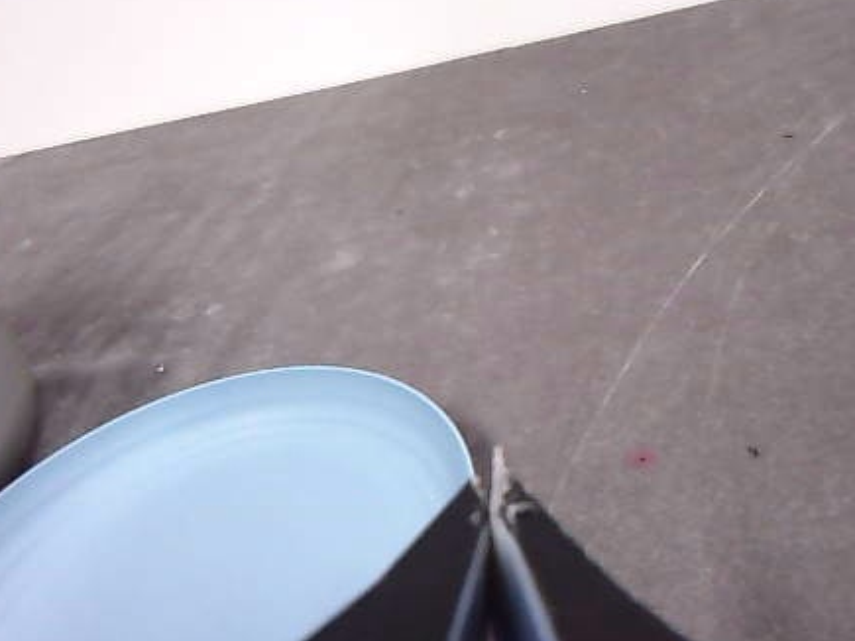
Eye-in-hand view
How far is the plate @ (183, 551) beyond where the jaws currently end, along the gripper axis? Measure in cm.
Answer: about 15.5 cm
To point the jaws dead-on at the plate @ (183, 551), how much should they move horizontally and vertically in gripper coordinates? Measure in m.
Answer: left by 0.111 m, down by 0.118 m
